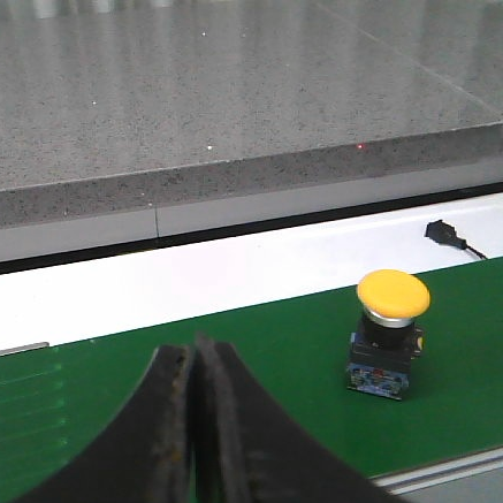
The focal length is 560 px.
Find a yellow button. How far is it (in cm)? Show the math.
Position in the image: (390, 292)
Endpoints: (358, 294), (428, 294)
Apparent span = 428 - 358 = 70 px
True span ≈ 3.7 cm
Distance = focal length · true span / apparent span = 560 · 3.7 / 70 = 29.6 cm
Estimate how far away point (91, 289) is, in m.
0.56
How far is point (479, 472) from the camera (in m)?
0.32
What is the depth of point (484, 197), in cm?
65.2
